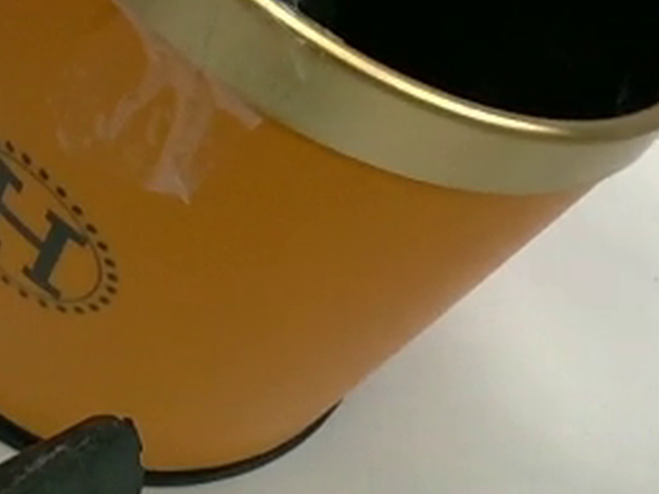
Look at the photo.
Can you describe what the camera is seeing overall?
An orange, open-topped container with a gold rim and a dark inside fills most of the view, standing against a plain white surface. A dark letter in a dotted oval is printed on its side, and a piece of clear tape or plastic is stuck near the rim. A black gripper tip shows at the lower left.

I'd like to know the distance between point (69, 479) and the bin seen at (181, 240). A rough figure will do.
Going straight from point (69, 479) to the bin seen at (181, 240) covers 16 centimeters.

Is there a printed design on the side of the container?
Yes, there is.

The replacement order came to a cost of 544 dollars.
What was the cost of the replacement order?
544 dollars

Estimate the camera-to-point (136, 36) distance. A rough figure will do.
Measured from the camera, point (136, 36) is 24 centimeters away.

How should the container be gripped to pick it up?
Pinch the wall at the rim, with one finger inside and one outside, and lift gently.

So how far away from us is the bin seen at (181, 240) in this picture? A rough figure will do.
The bin seen at (181, 240) appears at a camera distance of 28 centimeters.

